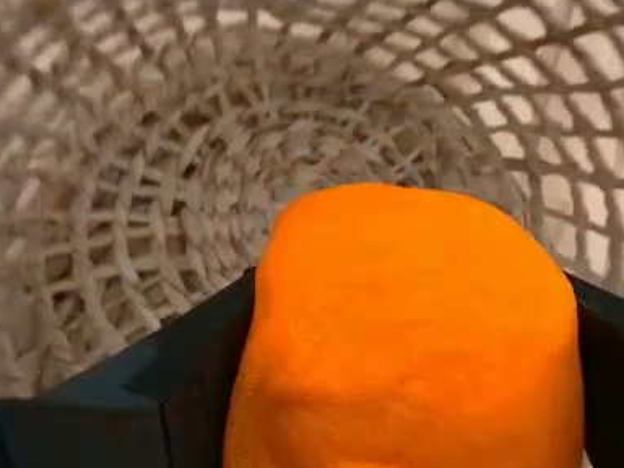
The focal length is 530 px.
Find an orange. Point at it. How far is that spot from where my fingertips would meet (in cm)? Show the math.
Where the fingertips would meet: at (412, 287), depth ≈ 10.9 cm
Orange: at (410, 381), depth ≈ 7.2 cm
Forward = object depth - fingertip depth = 7.2 - 10.9 = -3.7 cm
Right of the fingertips ≈ -0.4 cm
Down from the fingertips ≈ 0.7 cm
Total distance = sqrt(forward^2 + right^2 + down^2) = sqrt((-3.7)^2 + (-0.4)^2 + 0.7^2) = 3.8 cm
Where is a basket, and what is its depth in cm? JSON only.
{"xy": [147, 65], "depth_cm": 27.8}
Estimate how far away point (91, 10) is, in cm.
21.3
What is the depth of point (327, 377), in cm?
7.3
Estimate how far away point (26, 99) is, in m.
0.22
